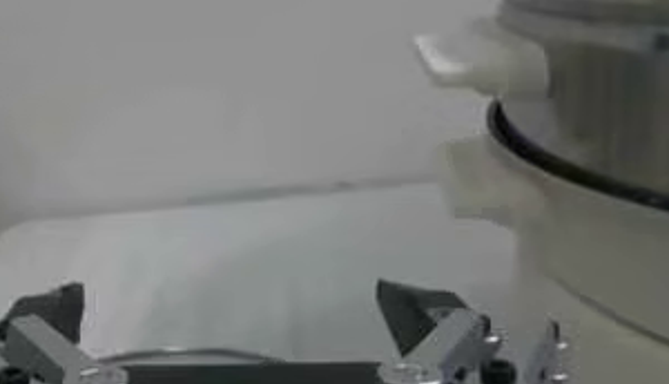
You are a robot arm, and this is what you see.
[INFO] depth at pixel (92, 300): 22.0 in.
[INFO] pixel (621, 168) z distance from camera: 11.5 in.
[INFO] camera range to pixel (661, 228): 11.2 in.
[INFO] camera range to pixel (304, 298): 21.2 in.
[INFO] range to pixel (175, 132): 27.6 in.
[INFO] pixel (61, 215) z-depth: 28.5 in.
